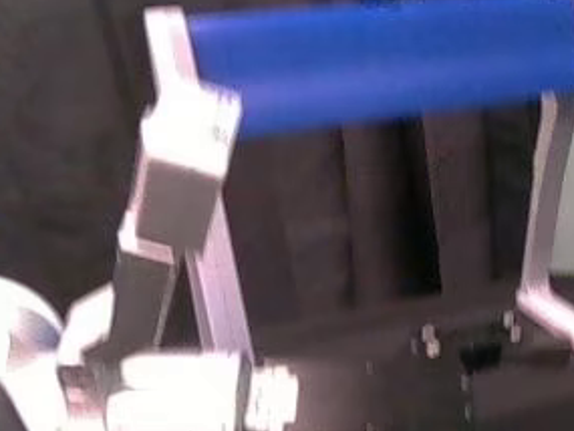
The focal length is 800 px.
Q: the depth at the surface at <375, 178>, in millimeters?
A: 991 millimeters
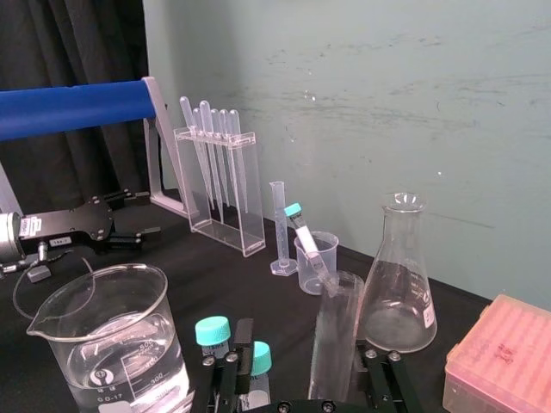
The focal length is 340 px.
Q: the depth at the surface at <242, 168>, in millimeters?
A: 499 millimeters
